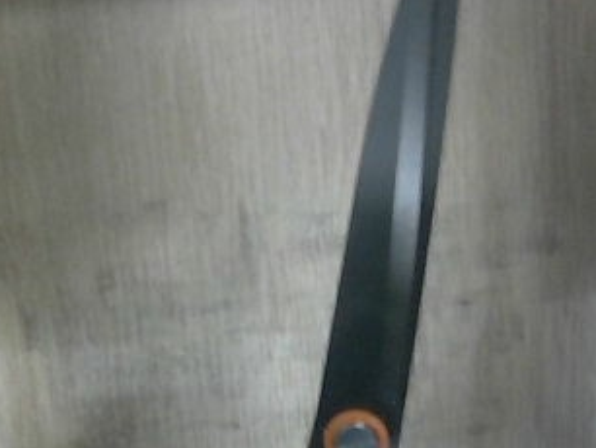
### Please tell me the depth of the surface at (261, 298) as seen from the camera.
Depth: 20.0 centimetres.

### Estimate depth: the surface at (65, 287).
Its depth is about 19.3 centimetres.

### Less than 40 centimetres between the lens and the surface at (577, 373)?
Yes.

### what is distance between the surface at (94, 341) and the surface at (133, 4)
Approximately 7.2 centimetres.

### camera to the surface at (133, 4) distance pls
Roughly 18.9 centimetres.

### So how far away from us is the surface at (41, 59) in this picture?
Its depth is about 18.7 centimetres.

